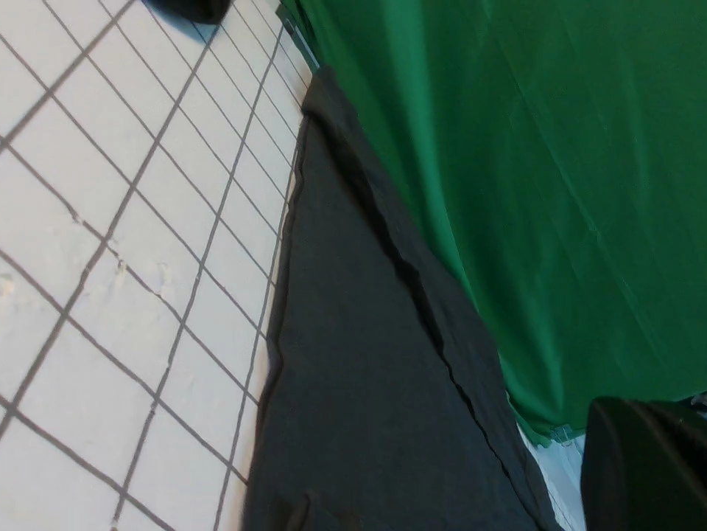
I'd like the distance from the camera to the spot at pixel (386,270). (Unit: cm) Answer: 55.9
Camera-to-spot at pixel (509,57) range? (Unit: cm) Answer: 60.9
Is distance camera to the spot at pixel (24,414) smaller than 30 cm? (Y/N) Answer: Y.
